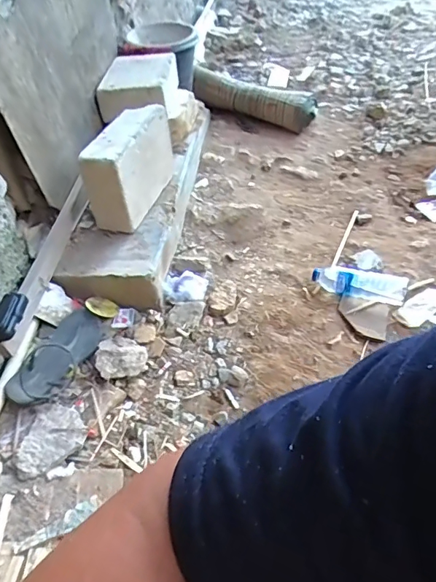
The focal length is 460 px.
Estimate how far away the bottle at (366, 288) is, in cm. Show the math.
Opposite edges: (311, 275), (406, 292)
Physical size ≈ 22.4 cm
Size in pixels = sqrt((406 - 311)^2 + (292 - 275)^2) = 97 px
Distance from the camera = focal length * physical size / size in pixels = 460 * 22.4 / 97 = 106.2 cm
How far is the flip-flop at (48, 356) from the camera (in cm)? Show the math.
Opposite edges: (95, 315), (17, 404)
Physical size ≈ 23.9 cm
Size in pixels = sqrt((95 - 17)^2 + (404 - 315)^2) = 118 px
Distance from the camera = focal length * physical size / size in pixels = 460 * 23.9 / 118 = 93.2 cm
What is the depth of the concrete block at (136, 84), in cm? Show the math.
Opposite edges: (97, 88), (177, 88)
Physical size ≈ 24.5 cm
Size in pixels = 177 - 97 = 80 px
Distance from the camera = focal length * physical size / size in pixels = 460 * 24.5 / 80 = 140.9 cm
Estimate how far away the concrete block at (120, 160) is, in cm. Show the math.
Opposite edges: (126, 109), (126, 233)
Physical size ≈ 30.6 cm
Size in pixels = 233 - 109 = 124 px
Distance from the camera = focal length * physical size / size in pixels = 460 * 30.6 / 124 = 113.5 cm
